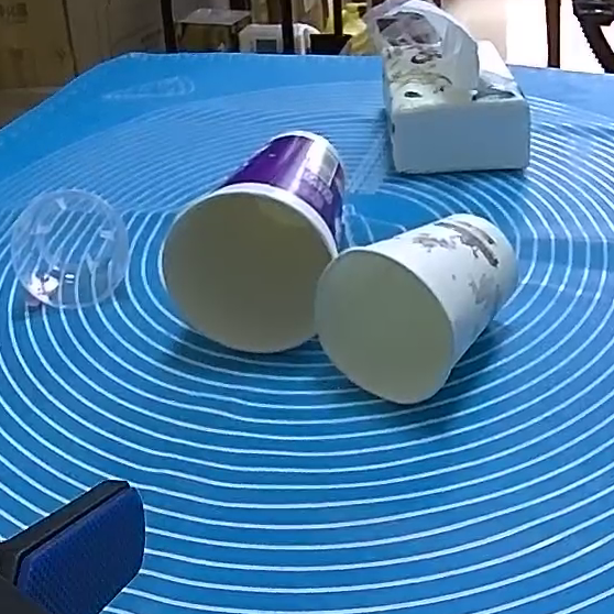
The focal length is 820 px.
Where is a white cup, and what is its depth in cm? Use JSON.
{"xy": [410, 304], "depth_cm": 32.2}
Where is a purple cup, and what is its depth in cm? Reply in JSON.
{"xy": [259, 259], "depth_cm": 35.4}
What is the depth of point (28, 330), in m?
0.40
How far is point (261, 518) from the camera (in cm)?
29.4
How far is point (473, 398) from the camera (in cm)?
35.2
